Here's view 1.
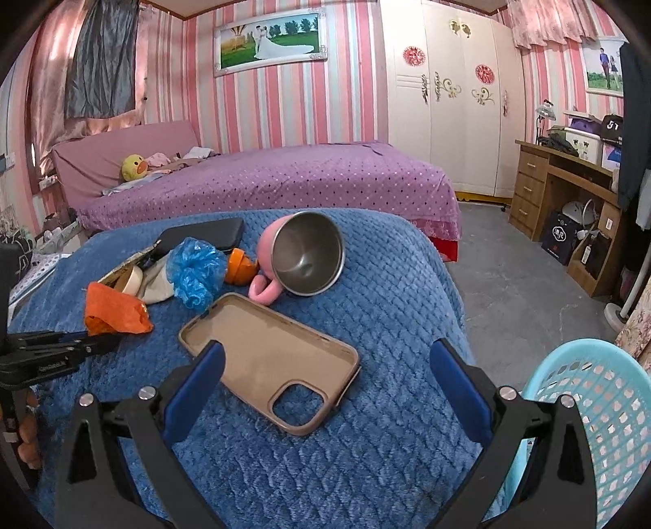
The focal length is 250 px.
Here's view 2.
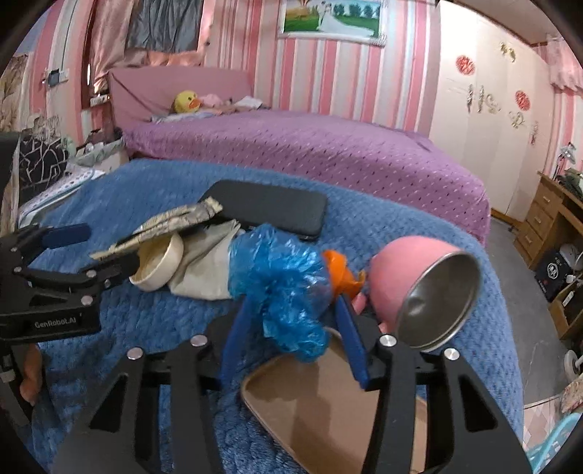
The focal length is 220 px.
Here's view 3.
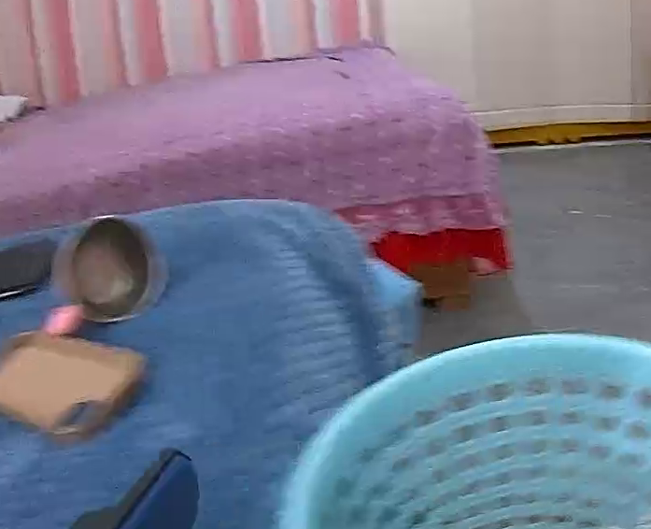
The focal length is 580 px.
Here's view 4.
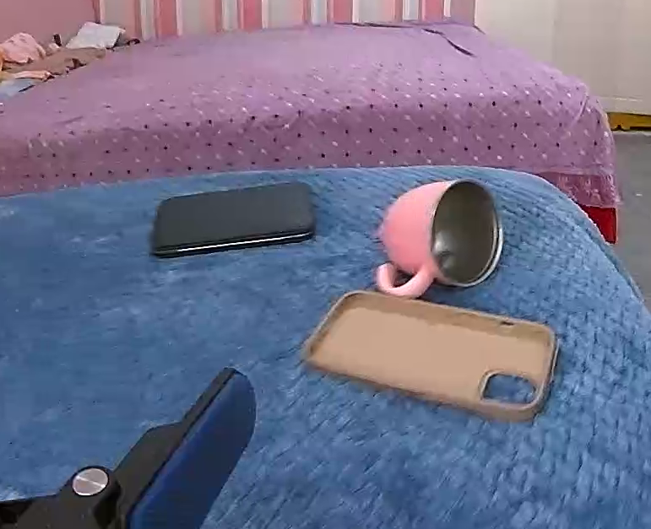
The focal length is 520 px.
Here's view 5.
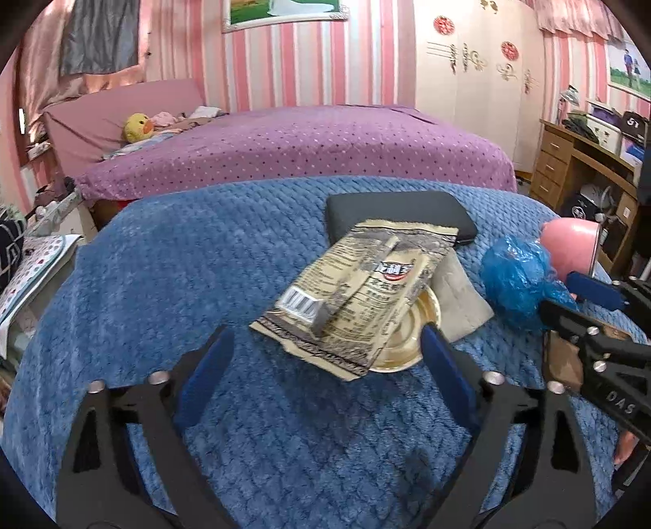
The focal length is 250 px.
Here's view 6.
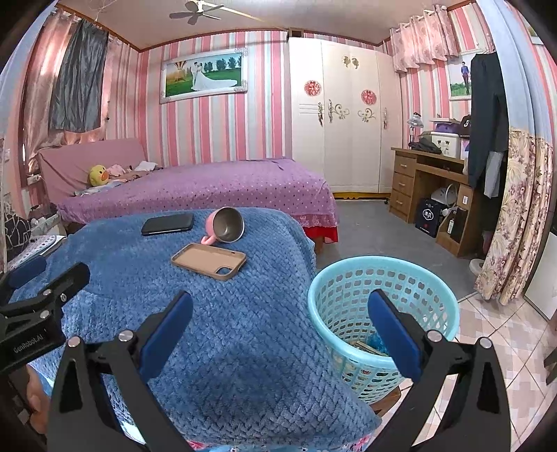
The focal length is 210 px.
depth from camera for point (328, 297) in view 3 49.7 centimeters.
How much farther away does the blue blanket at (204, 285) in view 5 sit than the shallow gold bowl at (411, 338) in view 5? 6.0 centimeters.
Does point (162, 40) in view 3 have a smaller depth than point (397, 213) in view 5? Nope.
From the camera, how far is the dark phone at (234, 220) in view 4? 47.1 centimeters.
